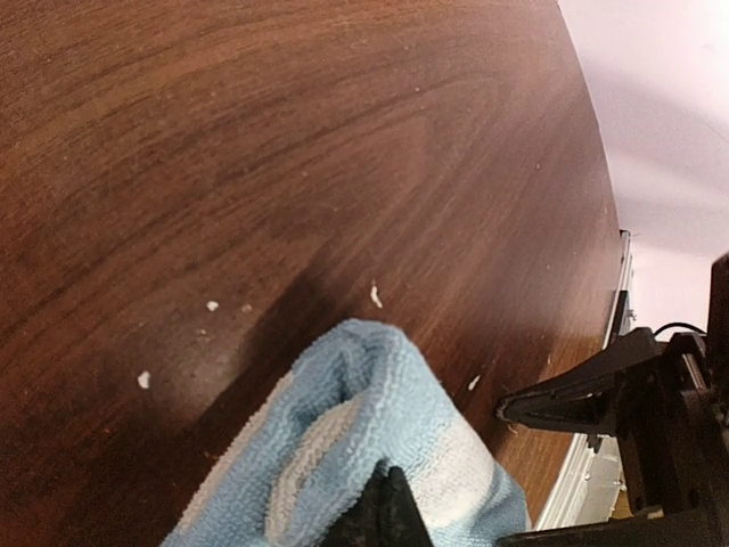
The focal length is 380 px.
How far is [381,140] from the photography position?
4.42 inches

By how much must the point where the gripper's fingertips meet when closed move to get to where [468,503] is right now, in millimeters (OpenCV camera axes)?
(31, 21, 19)

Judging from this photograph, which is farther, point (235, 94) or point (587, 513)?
point (587, 513)

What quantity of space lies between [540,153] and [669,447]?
0.575ft

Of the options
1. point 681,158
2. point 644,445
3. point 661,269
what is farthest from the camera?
point 661,269

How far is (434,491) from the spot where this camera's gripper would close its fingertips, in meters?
0.02

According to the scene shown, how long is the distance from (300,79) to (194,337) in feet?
0.23

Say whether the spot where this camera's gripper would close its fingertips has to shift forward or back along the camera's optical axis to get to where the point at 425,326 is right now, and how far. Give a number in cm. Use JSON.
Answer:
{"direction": "forward", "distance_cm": 3.5}

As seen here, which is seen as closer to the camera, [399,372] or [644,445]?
[399,372]

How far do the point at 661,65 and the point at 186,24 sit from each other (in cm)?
47.3

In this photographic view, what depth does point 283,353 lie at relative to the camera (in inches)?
3.53

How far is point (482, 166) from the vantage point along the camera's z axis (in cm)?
15.6

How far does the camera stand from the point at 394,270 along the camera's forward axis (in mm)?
117

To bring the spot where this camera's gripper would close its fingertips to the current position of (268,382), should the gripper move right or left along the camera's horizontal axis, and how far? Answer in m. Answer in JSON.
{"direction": "left", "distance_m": 0.026}

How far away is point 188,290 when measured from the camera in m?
0.07

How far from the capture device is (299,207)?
0.302ft

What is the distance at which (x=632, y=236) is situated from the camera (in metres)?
0.48

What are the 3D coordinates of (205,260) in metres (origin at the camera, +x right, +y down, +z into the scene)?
(-0.036, -0.005, 0.076)

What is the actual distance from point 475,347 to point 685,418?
94mm

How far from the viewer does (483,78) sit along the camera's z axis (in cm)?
16.1

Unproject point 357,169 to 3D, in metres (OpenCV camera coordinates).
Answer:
(-0.005, -0.033, 0.106)

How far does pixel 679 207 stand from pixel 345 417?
0.55 m

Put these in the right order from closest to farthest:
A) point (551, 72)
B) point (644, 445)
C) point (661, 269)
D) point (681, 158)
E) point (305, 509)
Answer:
point (305, 509) → point (644, 445) → point (551, 72) → point (681, 158) → point (661, 269)

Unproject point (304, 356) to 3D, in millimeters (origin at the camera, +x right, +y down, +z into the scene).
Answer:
(-17, 17, 90)

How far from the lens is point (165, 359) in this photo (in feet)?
0.23

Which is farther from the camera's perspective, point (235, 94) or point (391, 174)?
point (391, 174)

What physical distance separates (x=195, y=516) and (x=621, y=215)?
57.5 centimetres
